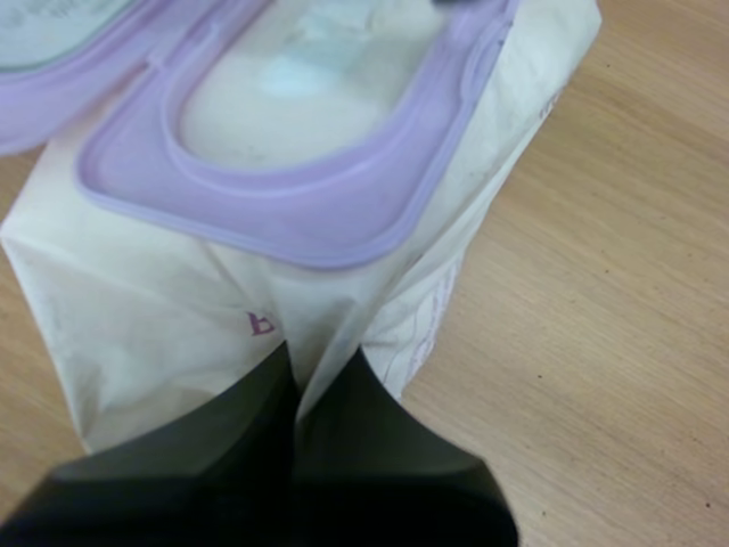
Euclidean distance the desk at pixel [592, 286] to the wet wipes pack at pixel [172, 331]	15.3 centimetres.
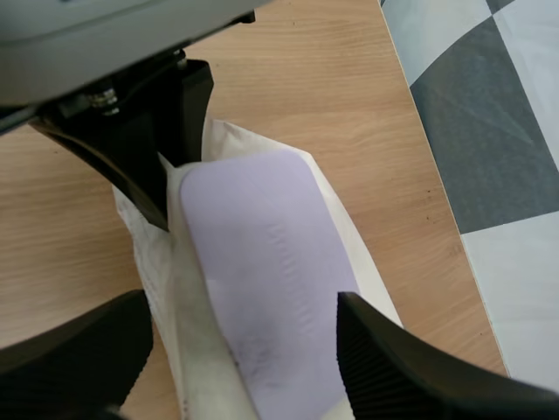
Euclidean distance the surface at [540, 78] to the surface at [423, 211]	12.6 centimetres.
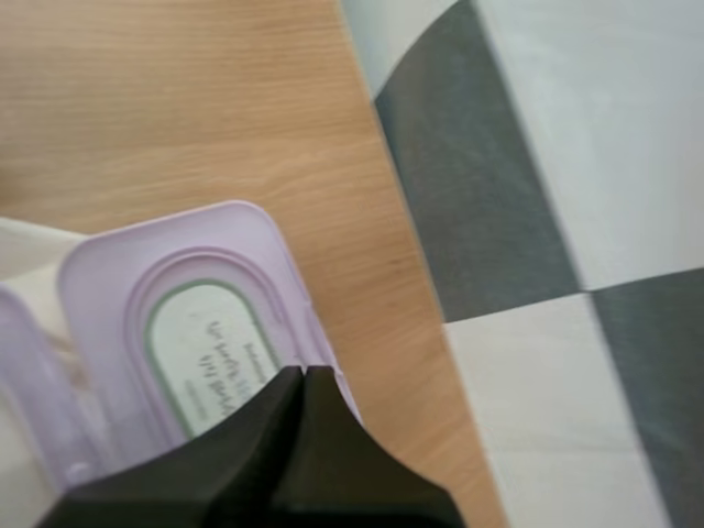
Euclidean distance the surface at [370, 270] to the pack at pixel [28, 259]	15.5 centimetres.
